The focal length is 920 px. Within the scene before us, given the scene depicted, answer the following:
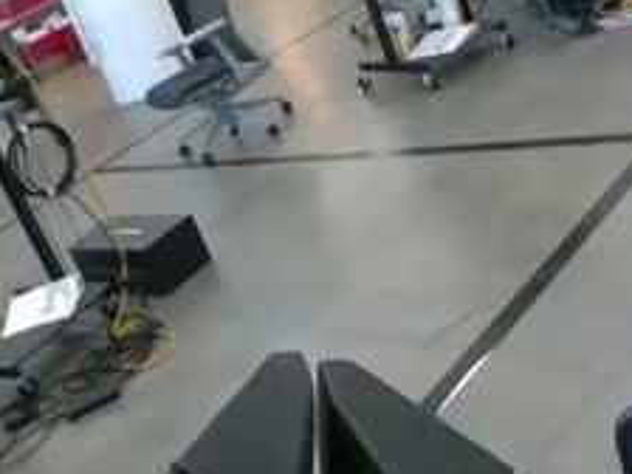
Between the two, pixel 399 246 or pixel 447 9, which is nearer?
pixel 399 246

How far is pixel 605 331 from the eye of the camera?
230.7cm

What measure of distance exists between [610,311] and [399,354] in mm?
555

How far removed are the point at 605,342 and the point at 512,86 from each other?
6.677 ft

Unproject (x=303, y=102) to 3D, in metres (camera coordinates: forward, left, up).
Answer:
(5.078, 0.081, 0.742)

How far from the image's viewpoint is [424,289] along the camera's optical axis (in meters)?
2.816

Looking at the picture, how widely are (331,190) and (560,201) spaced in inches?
42.62

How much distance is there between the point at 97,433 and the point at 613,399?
150.0 centimetres

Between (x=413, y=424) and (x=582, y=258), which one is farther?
(x=582, y=258)

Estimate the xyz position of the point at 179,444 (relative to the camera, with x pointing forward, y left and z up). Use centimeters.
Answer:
(253.7, 38.7, -58.0)

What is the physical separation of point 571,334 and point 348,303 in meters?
0.780

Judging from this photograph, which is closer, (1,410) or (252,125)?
(1,410)

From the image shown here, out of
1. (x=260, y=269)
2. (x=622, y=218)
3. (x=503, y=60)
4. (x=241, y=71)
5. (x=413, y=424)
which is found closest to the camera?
(x=413, y=424)

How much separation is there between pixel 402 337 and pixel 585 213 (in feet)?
2.352

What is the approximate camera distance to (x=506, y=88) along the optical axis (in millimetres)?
4069

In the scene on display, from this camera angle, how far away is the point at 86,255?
3.508 meters

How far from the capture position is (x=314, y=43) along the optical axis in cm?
584.5

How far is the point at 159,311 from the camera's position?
3361 mm

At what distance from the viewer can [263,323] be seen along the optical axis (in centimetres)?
300.6

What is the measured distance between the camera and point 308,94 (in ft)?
16.845

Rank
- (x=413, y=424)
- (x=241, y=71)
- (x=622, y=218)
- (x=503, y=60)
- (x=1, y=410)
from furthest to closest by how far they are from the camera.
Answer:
(x=241, y=71) → (x=503, y=60) → (x=1, y=410) → (x=622, y=218) → (x=413, y=424)

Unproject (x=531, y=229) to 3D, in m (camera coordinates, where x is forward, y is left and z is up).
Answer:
(2.896, -0.658, 0.022)

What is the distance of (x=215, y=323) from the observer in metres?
3.126
